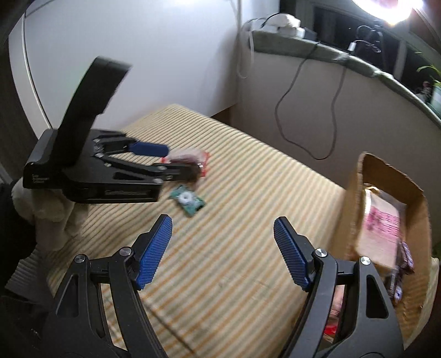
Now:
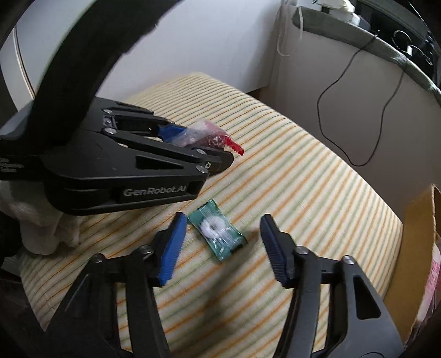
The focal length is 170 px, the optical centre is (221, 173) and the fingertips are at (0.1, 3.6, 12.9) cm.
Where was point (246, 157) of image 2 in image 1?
[209, 168]
